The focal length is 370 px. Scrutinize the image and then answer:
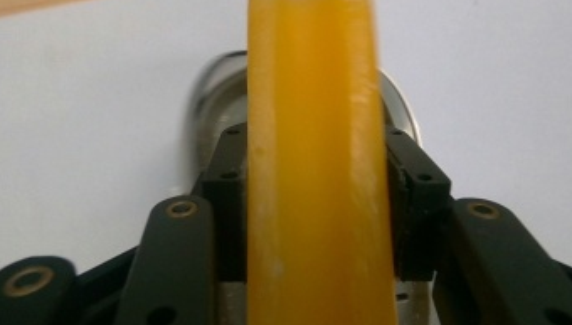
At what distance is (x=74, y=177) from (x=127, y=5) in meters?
0.092

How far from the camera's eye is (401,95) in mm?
192

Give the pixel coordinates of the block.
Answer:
[313,179]

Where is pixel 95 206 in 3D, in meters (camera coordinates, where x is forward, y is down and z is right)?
(0.163, 0.020, -0.085)

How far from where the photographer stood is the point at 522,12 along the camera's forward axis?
0.715 ft

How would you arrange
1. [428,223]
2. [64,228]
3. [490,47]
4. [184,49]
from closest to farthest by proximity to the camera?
1. [428,223]
2. [64,228]
3. [184,49]
4. [490,47]

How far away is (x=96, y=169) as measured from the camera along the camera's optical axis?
6.59 inches

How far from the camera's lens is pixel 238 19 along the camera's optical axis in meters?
0.194

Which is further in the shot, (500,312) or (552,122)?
(552,122)

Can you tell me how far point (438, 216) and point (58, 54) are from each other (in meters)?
0.186

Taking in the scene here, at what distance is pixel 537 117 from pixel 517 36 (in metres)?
0.051

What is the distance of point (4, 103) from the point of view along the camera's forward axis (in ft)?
0.557

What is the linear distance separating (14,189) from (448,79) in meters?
0.221

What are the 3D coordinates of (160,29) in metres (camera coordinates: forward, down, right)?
(0.187, -0.068, -0.064)

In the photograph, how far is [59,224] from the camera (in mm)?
160

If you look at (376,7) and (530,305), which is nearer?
(530,305)

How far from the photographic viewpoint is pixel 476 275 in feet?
0.206

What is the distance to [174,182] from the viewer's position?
17.0 centimetres
